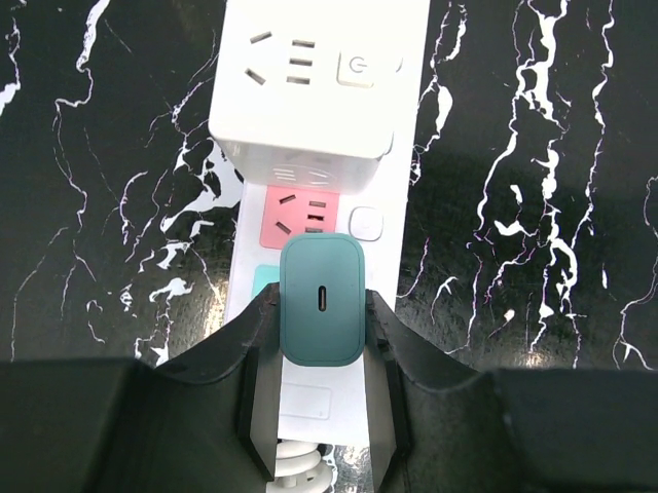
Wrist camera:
Prompt: how far is pixel (533, 91) from pixel (615, 51) in real life
Response: 5.7 cm.

Prompt: Tell me how far into the scene pixel (533, 91) sits, measured from the camera.
Response: 22.9 cm.

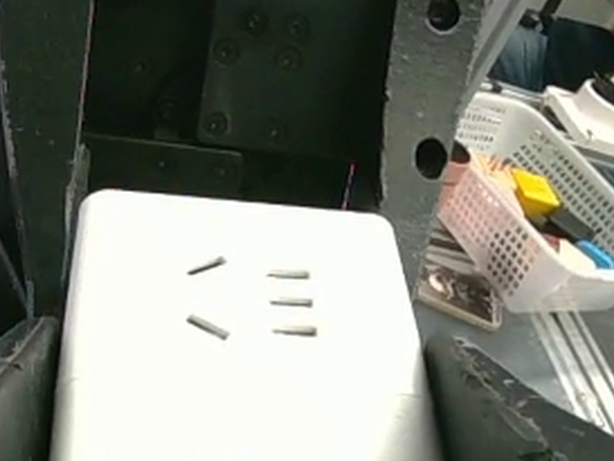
Prompt: how far is pixel (525, 122) from pixel (59, 252) in real life
Response: 114.8 cm.

Prompt: Tell me how far into the scene pixel (459, 221) sits, measured from the camera.
Response: 106.6 cm.

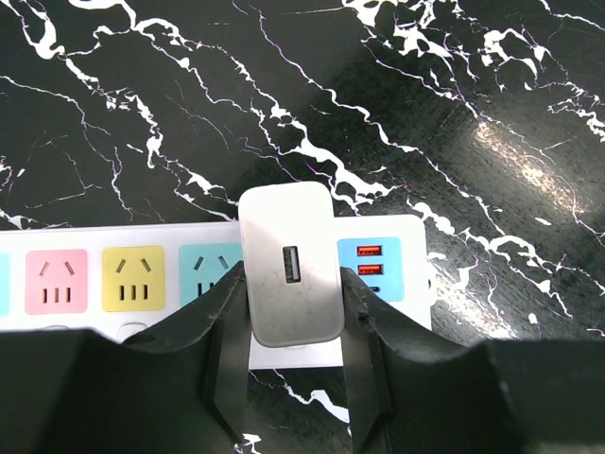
Prompt: how far is pixel (153, 228) from pixel (231, 79) in real life
Response: 10.7 cm.

Prompt: Tell me how far into the scene pixel (23, 178) sits, measured from the camera.
Response: 23.1 cm.

